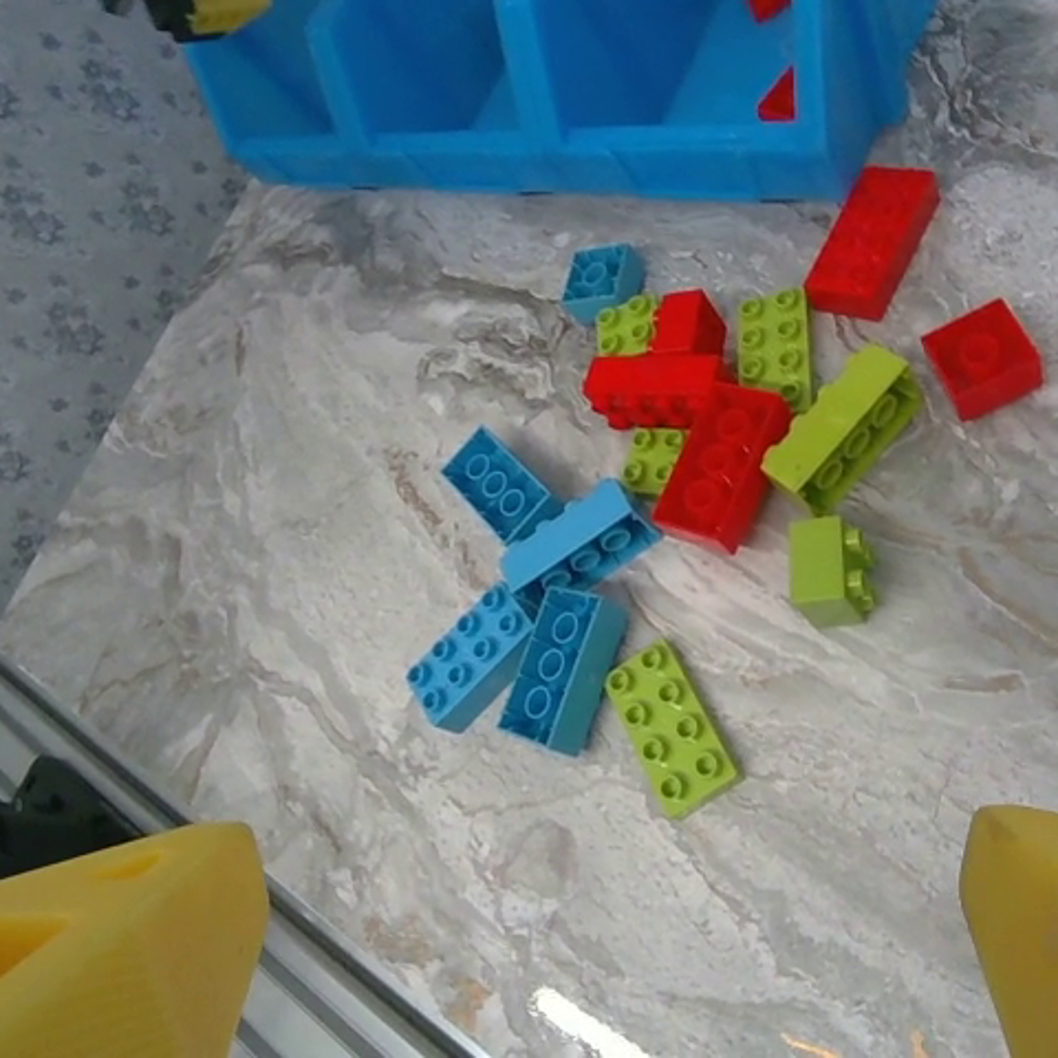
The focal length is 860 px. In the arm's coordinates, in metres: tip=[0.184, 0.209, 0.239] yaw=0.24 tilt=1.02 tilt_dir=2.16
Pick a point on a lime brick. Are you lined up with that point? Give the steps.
Lime brick: at (691, 765)
Going straight down, the gripper lands at: (961, 934)
Error right in the image ≈ -0.082 m
Error up in the image ≈ 0.060 m
Image right, in the arm's axes = (cos(yaw), sin(yaw)) = (cos(0.24), sin(0.24)) = (0.971, 0.238)
Image up, in the arm's axes = (-sin(yaw), cos(yaw)) = (-0.238, 0.971)
Move = error right × image right + error up × image up = -0.082 × (0.971, 0.238) + 0.060 × (-0.238, 0.971) = (-0.094, 0.039) m
New position = tip + move = (0.184, 0.209) + (-0.094, 0.039) = (0.090, 0.248) m
Length of the move = √((-0.094)² + 0.039²) = 0.102 m
Lined up (within 0.02 m)? 0.102 ≥ 0.02, so no
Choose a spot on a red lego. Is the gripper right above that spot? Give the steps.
Red lego: at (856, 274)
Going straight down, the gripper lands at: (961, 934)
Error right in the image ≈ 0.012 m (as if seen from straight overhead; perspective puts the point's pixel left of the landing spot)
Error up in the image ≈ 0.246 m
Image right, in the arm's axes = (cos(yaw), sin(yaw)) = (cos(0.24), sin(0.24)) = (0.971, 0.238)
Image up, in the arm's axes = (-sin(yaw), cos(yaw)) = (-0.238, 0.971)
Move = error right × image right + error up × image up = 0.012 × (0.971, 0.238) + 0.246 × (-0.238, 0.971) = (-0.047, 0.242) m
New position = tip + move = (0.184, 0.209) + (-0.047, 0.242) = (0.137, 0.451) m
Length of the move = √((-0.047)² + 0.242²) = 0.247 m
Lined up (within 0.02 m)? 0.247 ≥ 0.02, so no
